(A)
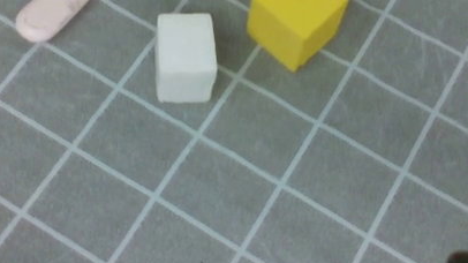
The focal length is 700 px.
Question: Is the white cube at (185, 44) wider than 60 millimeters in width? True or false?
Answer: false

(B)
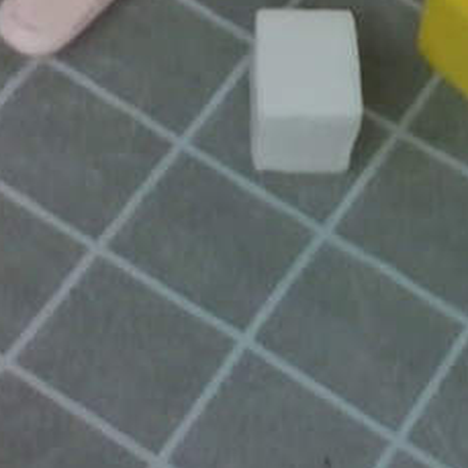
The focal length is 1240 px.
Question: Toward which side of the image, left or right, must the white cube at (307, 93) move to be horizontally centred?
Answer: left

